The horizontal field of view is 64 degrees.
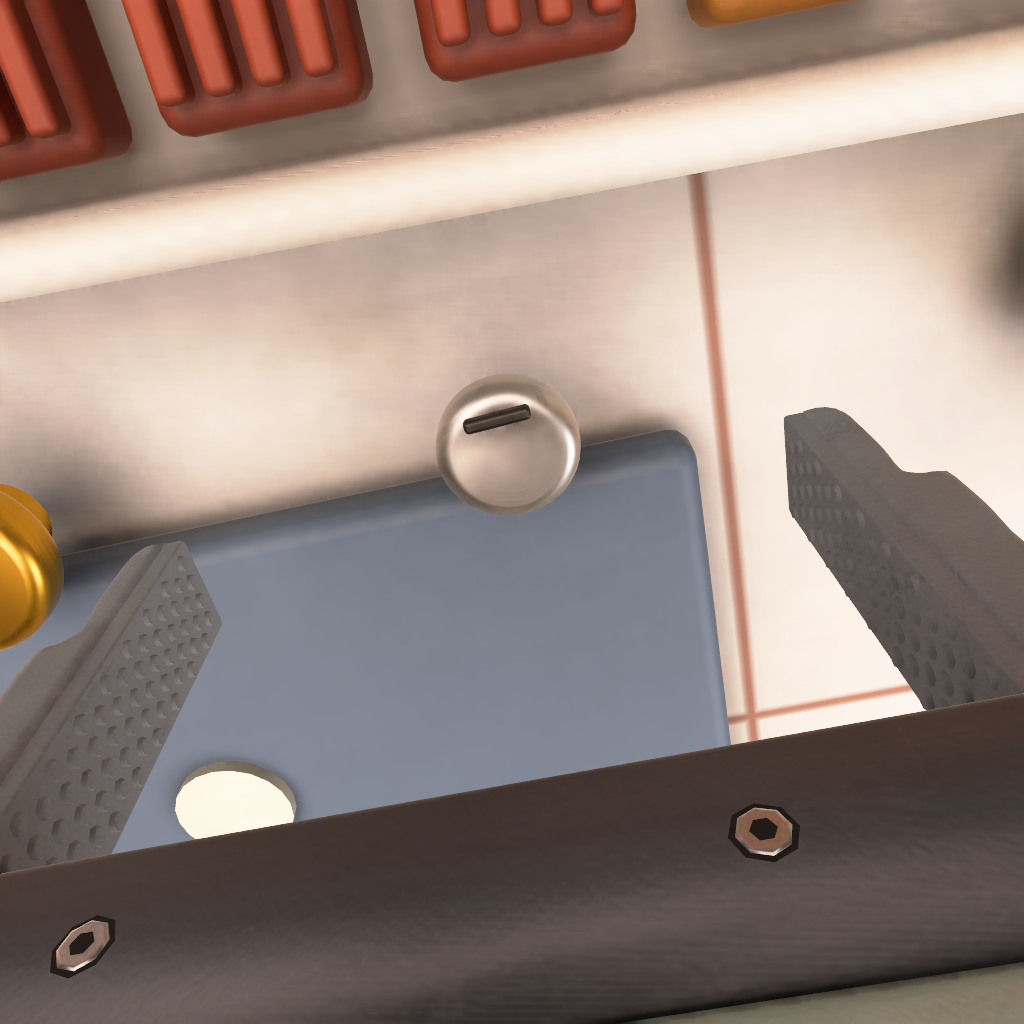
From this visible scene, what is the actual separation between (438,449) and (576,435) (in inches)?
1.18

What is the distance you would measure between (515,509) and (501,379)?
29 mm

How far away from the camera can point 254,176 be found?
146 mm

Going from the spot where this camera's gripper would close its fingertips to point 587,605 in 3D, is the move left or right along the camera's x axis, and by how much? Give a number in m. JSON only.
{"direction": "right", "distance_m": 0.025}

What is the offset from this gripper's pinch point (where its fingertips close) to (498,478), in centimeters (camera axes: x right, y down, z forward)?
(0.2, -1.0, 2.6)

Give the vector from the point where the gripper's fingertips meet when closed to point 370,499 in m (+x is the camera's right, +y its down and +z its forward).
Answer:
(-0.033, -0.006, 0.063)

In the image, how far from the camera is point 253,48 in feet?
0.464

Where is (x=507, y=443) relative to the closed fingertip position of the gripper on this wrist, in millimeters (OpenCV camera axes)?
(4, -17, 22)

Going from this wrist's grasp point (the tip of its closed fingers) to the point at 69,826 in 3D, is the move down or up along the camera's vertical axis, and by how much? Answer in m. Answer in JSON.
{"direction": "down", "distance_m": 0.038}

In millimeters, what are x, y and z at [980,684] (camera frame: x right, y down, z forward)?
(50, 19, 88)

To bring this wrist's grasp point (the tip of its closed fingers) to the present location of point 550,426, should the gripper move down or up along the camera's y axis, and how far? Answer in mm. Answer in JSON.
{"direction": "up", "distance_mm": 21}

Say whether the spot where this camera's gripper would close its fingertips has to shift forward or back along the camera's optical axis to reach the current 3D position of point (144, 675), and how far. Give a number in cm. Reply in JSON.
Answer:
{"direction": "back", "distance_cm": 2.4}

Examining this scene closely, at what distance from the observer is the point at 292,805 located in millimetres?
253

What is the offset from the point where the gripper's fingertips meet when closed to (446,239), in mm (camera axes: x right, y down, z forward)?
(-11, -67, 42)

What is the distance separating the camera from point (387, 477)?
22.4 centimetres

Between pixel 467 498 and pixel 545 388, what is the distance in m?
0.030

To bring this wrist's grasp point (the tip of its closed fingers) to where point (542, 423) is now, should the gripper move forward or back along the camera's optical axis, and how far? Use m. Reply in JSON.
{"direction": "forward", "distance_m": 0.020}

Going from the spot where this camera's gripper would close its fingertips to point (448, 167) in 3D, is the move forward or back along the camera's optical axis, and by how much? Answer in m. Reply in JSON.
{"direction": "back", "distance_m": 0.029}

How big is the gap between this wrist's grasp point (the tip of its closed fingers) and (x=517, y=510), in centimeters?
3.1

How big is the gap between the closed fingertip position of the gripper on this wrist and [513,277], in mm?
76
